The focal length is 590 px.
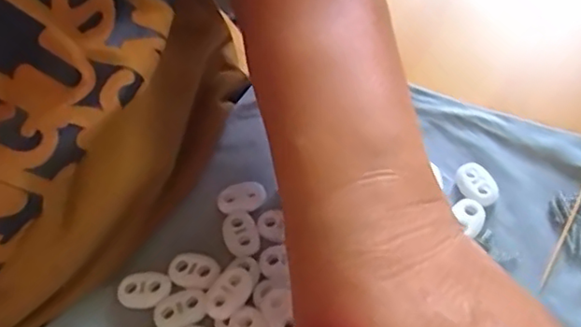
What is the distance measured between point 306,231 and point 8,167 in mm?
100

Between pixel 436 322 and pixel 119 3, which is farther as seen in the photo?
pixel 119 3

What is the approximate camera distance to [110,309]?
25.7cm

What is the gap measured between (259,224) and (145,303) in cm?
5.7

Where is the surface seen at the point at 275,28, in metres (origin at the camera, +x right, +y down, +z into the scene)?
(-0.006, -0.051, 0.223)

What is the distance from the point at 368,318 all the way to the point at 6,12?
0.144m

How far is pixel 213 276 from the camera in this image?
258 millimetres

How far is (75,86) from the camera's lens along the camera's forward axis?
0.216 m

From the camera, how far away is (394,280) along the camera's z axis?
167 millimetres

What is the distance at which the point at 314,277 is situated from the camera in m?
0.174

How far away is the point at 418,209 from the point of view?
0.182 meters

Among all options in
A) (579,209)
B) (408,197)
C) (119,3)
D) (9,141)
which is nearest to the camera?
(408,197)

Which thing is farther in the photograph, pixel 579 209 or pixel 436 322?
pixel 579 209

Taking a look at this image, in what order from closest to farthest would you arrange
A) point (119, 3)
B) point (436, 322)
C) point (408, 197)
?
point (436, 322) → point (408, 197) → point (119, 3)

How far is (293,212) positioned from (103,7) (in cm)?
10.4

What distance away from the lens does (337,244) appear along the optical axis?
173mm

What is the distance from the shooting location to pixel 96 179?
0.775 feet

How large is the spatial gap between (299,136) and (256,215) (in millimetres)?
84

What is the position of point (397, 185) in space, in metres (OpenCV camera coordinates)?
(0.033, 0.007, 0.184)

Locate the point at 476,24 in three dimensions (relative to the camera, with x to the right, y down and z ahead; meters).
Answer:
(0.141, -0.105, 0.438)

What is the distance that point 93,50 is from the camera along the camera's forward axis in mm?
219

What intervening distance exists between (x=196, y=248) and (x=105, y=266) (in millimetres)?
39
